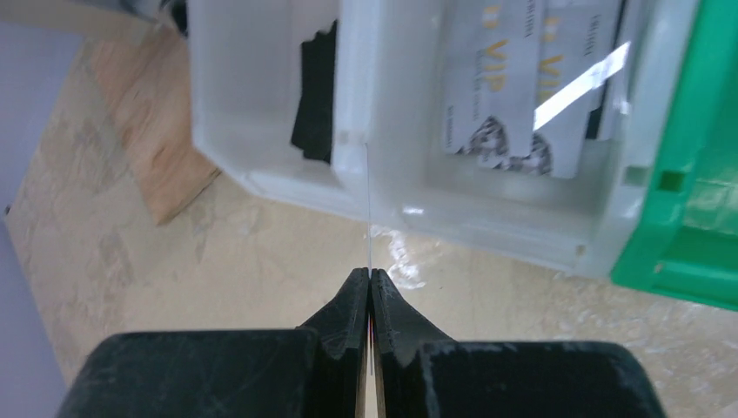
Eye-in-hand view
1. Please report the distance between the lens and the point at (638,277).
About 16.1 centimeters.
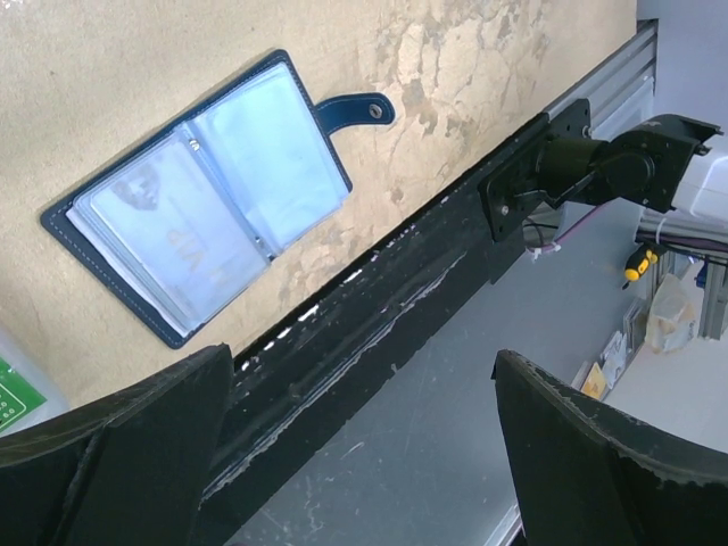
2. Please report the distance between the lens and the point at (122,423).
About 8.8 centimeters.
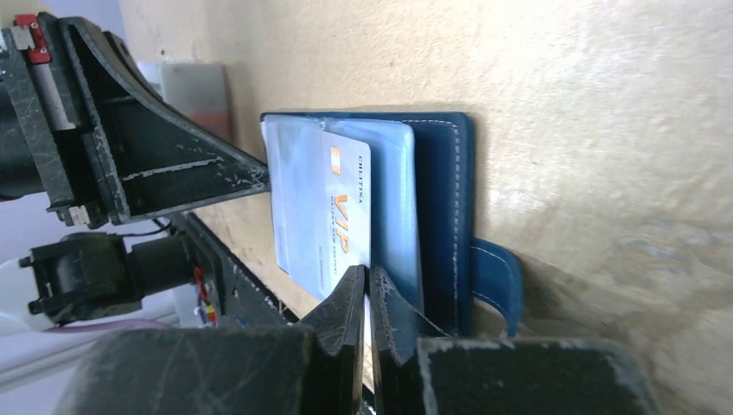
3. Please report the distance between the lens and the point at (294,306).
About 27.0 centimeters.
